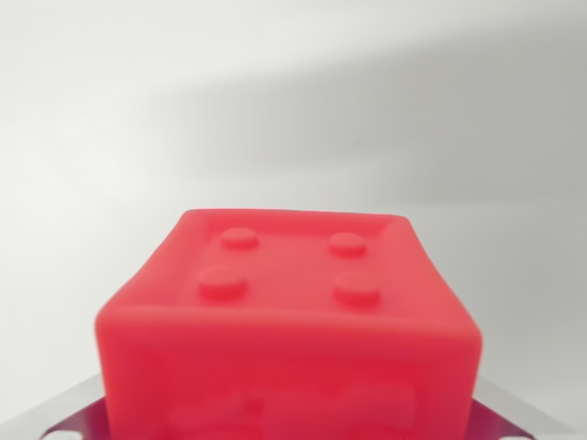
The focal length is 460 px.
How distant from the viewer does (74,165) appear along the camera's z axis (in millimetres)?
222

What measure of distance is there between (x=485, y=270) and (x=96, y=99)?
0.20 metres

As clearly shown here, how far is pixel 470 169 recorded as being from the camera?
0.730 feet

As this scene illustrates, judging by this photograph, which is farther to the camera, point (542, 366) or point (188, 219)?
point (542, 366)

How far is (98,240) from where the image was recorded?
9.18 inches

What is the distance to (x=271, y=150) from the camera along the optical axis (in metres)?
0.22

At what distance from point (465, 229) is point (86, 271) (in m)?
0.19

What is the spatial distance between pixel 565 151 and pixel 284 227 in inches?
7.05

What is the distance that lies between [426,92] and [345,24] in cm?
4.7

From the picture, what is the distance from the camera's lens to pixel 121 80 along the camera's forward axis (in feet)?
0.69

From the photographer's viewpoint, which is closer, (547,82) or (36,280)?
(547,82)

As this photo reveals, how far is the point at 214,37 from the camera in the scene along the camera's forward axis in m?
0.21

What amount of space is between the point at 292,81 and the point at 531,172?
0.399ft

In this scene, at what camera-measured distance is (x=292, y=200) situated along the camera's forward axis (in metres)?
0.23

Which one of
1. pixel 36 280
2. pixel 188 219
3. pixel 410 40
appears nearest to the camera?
pixel 188 219

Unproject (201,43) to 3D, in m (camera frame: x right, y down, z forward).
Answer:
(-0.044, -0.079, 0.207)

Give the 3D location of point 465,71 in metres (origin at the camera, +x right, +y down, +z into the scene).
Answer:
(0.074, -0.068, 0.210)

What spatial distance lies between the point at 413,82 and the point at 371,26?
0.03m

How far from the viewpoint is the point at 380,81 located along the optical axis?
0.694 feet

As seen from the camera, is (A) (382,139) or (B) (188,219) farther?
(A) (382,139)

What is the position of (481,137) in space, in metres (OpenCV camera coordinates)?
(0.084, -0.040, 0.218)

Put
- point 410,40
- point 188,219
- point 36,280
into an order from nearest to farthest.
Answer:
point 188,219
point 410,40
point 36,280

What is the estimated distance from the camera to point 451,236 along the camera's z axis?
23.2 cm
